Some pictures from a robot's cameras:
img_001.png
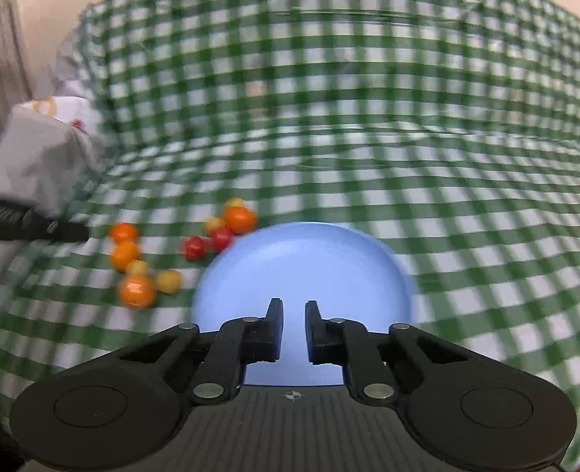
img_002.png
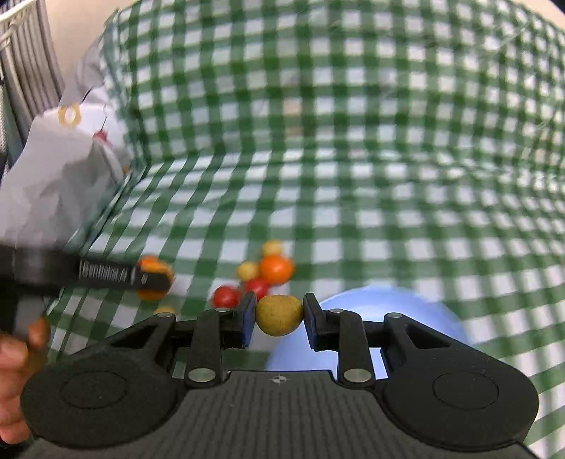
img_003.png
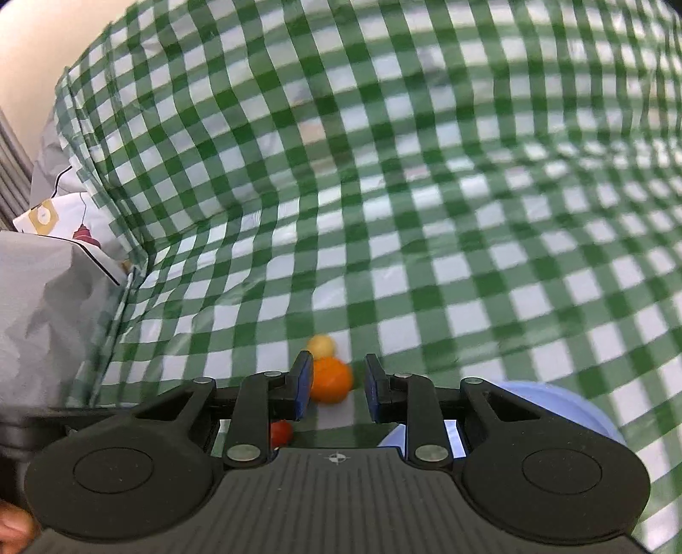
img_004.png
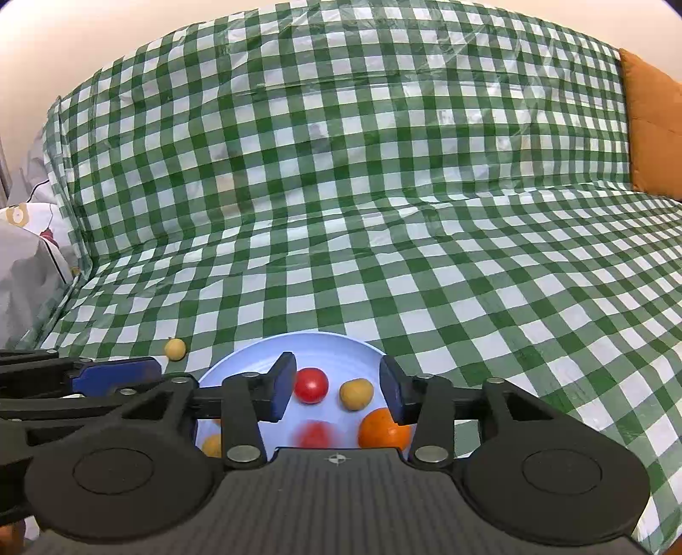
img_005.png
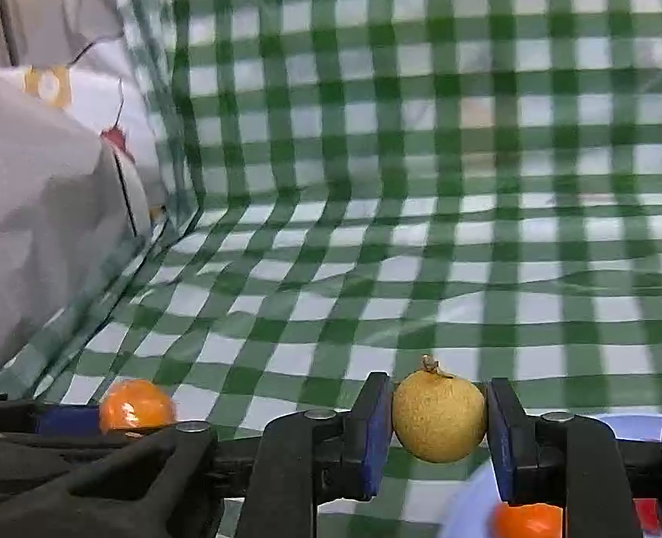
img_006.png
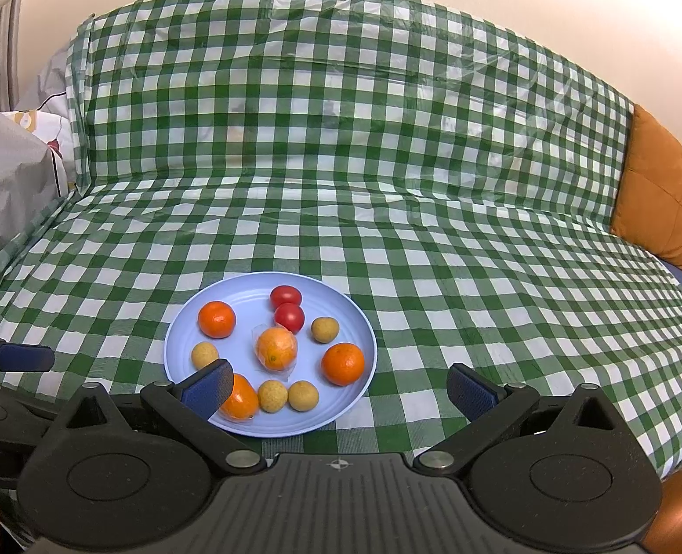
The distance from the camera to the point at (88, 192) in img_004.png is 48.6 cm.
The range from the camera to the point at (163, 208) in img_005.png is 66.7 cm.
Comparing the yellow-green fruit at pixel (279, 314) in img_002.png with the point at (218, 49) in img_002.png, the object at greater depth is the point at (218, 49) in img_002.png.
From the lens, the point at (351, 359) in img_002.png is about 6.5 cm away.
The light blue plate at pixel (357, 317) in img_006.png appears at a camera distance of 33.7 cm.
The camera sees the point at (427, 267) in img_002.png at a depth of 28.7 cm.
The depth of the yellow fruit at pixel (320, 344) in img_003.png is 27.0 cm.
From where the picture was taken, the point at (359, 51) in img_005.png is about 58.0 cm away.
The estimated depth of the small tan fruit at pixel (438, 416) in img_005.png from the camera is 12.3 cm.
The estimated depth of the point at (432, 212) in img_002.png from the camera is 34.5 cm.
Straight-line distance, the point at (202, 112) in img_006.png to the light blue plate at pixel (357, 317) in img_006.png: 50.9 cm.
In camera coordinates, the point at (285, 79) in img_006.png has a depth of 54.4 cm.
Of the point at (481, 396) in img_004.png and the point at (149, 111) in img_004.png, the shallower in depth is the point at (481, 396) in img_004.png.
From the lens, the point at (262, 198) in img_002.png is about 40.7 cm away.
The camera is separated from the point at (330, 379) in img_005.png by 42.1 cm.
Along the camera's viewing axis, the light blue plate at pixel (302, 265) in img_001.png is 30.7 cm out.
